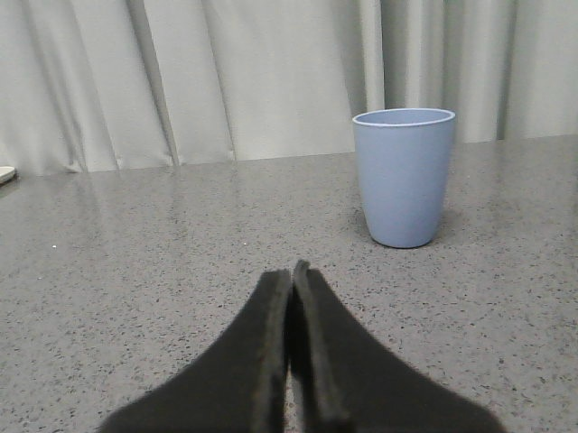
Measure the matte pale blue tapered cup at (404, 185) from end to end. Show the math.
Real size: about 12.1 cm
Edges: (404, 108), (404, 247)
Size in pixels = 247 - 108 = 139 px
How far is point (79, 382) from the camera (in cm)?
24.5
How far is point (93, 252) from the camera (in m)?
0.409
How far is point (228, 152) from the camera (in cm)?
68.3
